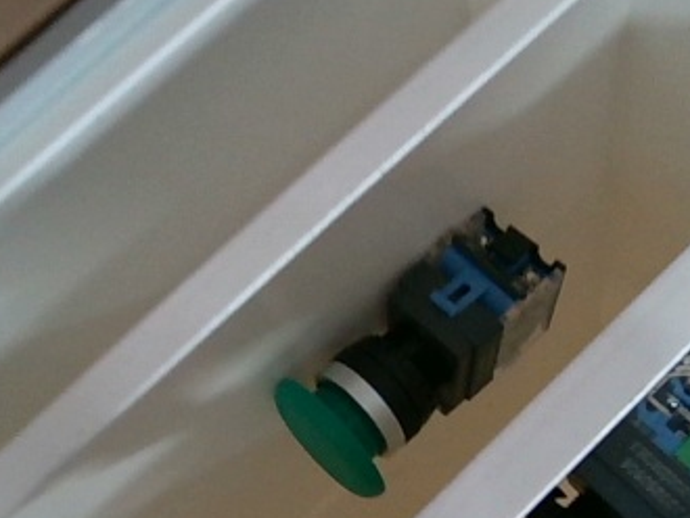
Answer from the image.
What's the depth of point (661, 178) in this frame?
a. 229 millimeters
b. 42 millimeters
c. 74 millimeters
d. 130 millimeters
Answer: a.
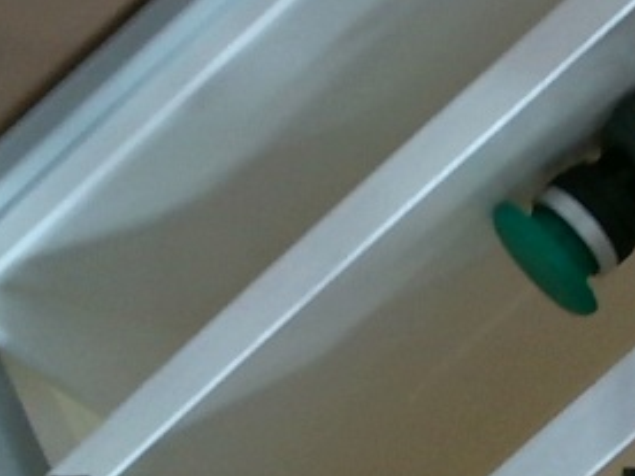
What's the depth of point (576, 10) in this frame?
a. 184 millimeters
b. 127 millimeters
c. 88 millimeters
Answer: a.
